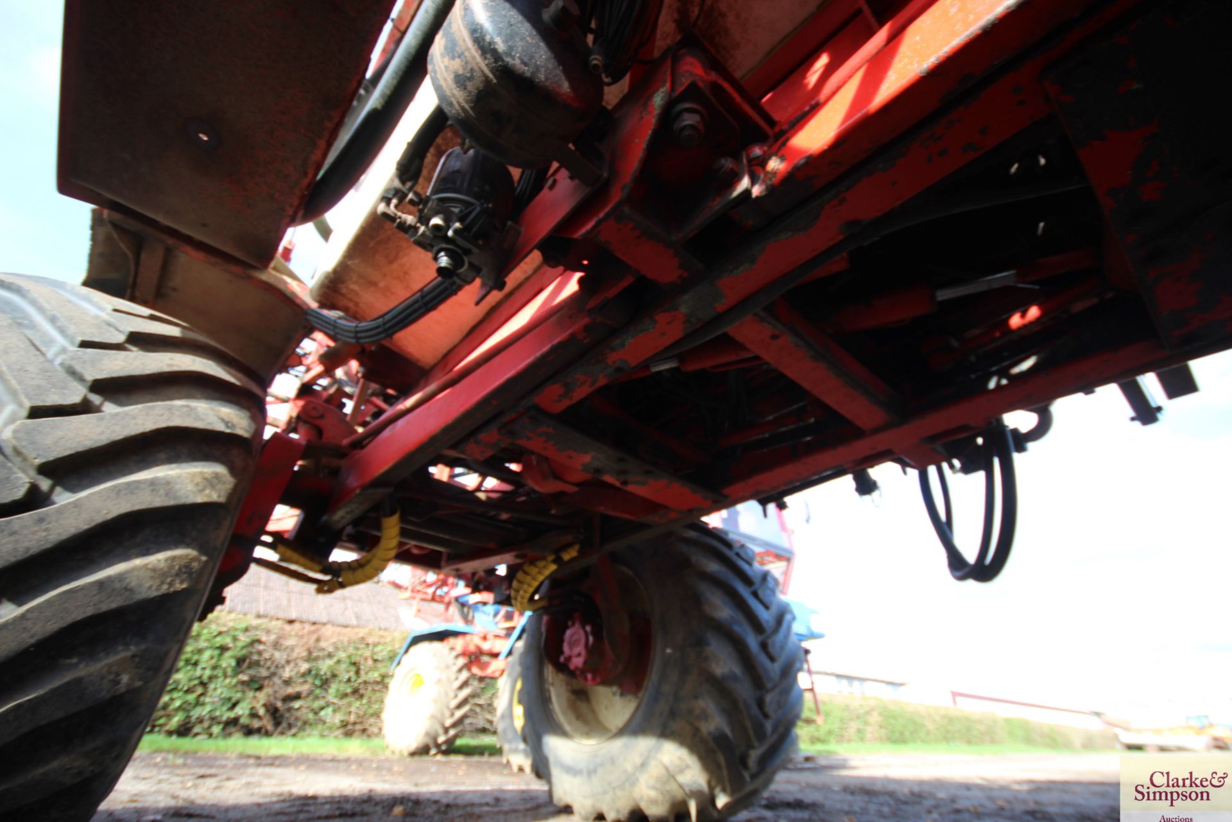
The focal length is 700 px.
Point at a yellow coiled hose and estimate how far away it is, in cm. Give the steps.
Pixel: (354, 566)
Endpoints: (285, 561), (400, 541)
Size in pixels = √((400 − 285)² + (561 − 541)²) = 117 px
True size ≈ 33.8 cm
Depth = focal length × true size ÷ size in pixels = 700 × 33.8 ÷ 117 = 202.2 cm
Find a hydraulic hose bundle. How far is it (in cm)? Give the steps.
Pixel: (1009, 509)
Endpoints: (966, 578), (998, 420)
Size in pixels = √((998 − 966)² + (578 − 420)²) = 161 px
True size ≈ 38.4 cm
Depth = focal length × true size ÷ size in pixels = 700 × 38.4 ÷ 161 = 167.0 cm
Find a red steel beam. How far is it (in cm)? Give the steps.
Pixel: (949, 418)
Endpoints: (724, 492), (1186, 359)
Size in pixels = √((1186 − 724)² + (492 − 359)²) = 481 px
True size ≈ 102.4 cm
Depth = focal length × true size ÷ size in pixels = 700 × 102.4 ÷ 481 = 149.0 cm
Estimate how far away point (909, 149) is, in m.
0.997
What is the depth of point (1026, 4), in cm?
86.9
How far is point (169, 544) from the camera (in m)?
1.077
